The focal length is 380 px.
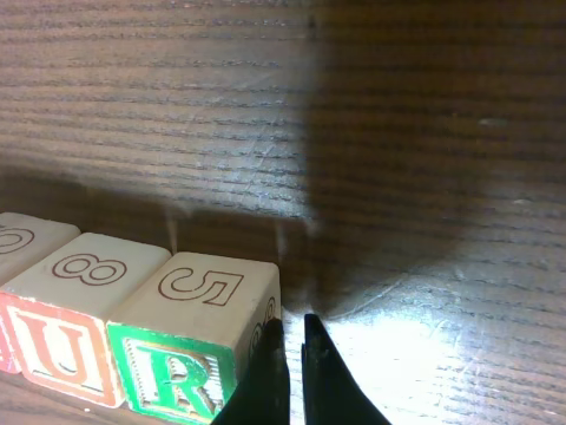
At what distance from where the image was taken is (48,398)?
163mm

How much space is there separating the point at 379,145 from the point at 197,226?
0.051 metres

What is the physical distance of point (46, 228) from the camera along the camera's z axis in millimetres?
111

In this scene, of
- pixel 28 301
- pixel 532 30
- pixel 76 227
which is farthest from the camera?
pixel 76 227

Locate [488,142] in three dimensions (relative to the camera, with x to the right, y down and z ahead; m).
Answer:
(0.040, -0.014, 0.073)

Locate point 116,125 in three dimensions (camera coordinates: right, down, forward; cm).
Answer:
(-4.2, -2.2, 9.6)

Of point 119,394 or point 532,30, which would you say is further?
point 119,394

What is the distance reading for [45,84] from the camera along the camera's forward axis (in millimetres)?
97

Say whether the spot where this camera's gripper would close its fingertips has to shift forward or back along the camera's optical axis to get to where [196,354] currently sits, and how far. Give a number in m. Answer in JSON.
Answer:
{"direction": "back", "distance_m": 0.017}

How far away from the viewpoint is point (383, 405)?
109 mm

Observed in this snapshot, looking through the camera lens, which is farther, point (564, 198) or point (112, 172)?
point (112, 172)

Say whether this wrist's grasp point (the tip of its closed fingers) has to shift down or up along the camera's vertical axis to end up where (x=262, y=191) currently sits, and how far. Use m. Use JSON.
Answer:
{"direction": "up", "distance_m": 0.039}

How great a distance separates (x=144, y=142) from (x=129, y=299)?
38 mm

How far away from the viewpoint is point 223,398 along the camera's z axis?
0.081 metres

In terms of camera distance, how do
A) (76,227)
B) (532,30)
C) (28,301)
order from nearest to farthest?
1. (532,30)
2. (28,301)
3. (76,227)

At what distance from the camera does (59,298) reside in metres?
0.086

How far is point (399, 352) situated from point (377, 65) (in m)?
0.071

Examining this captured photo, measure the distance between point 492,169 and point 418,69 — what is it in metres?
0.025

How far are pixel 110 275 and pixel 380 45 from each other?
0.080 meters

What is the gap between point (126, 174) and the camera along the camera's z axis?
0.332 feet

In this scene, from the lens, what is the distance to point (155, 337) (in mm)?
79

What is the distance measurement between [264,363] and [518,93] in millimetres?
68

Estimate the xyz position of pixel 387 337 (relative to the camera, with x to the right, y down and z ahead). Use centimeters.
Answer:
(2.7, 3.2, 9.9)

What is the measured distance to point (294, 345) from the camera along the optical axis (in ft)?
0.358

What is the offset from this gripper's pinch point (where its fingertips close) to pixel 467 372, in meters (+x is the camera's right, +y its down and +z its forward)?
(0.047, 0.006, 0.001)

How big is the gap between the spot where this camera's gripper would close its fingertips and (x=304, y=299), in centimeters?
1.4
